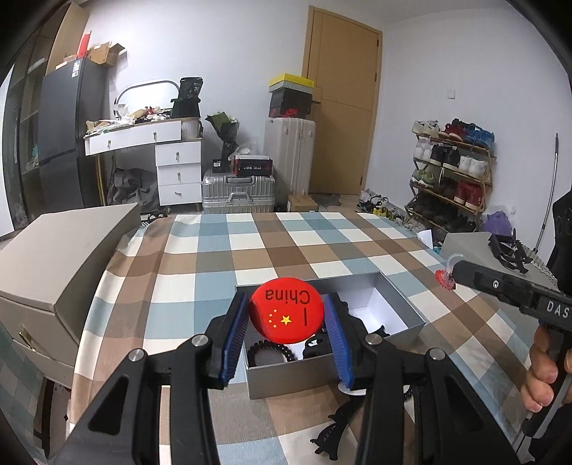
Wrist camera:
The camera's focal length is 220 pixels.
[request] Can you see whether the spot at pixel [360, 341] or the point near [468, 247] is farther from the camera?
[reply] the point near [468, 247]
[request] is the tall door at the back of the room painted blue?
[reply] No, it's tan/brown.
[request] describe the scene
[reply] A gripper with blue fingertips holds a round red object over an open grey box with dark items in it, on a table with a checked covering. Another black gripper reaches in from the right. Behind are a white desk with drawers, suitcases, a door and a rack full of shoes.
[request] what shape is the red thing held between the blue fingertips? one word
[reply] round
